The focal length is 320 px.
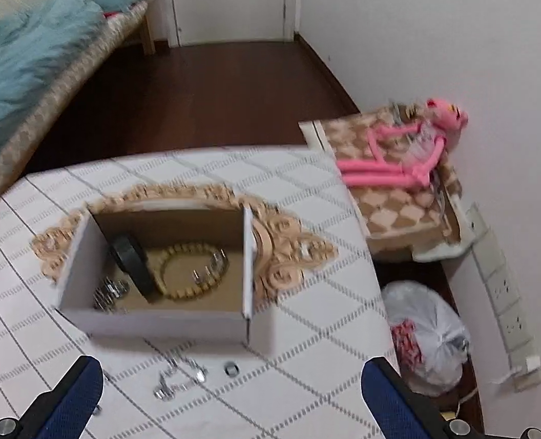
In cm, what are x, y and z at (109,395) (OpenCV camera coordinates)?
(-15.6, 16.9, 24.4)

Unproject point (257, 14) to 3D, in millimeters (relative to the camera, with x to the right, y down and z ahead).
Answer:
(-37, -1542, 1992)

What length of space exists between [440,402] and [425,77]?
2.934 ft

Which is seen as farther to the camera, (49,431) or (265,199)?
(265,199)

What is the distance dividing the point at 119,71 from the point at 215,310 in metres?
2.098

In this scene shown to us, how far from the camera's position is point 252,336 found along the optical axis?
0.986 ft

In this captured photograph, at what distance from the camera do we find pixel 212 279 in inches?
13.04

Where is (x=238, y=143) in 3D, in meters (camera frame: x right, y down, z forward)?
(-0.121, -0.310, 1.256)

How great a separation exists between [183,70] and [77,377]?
2.023 meters

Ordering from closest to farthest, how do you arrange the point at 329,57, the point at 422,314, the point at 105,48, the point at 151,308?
1. the point at 151,308
2. the point at 422,314
3. the point at 105,48
4. the point at 329,57

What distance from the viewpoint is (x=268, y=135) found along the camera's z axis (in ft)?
4.282

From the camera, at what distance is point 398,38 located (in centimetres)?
89.7

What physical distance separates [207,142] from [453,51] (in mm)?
966

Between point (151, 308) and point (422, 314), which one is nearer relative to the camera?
point (151, 308)

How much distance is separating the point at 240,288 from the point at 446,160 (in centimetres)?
69.6

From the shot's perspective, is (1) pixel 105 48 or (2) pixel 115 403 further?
(1) pixel 105 48

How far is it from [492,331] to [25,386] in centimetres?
86.9

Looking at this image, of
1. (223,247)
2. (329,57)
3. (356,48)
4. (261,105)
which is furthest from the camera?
(329,57)

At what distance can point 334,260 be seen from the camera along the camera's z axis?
36.6 centimetres

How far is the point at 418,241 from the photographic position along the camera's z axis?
2.270 ft

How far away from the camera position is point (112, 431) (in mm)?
220

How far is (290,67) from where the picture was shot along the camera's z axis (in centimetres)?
183.2

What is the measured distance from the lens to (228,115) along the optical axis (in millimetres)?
1400
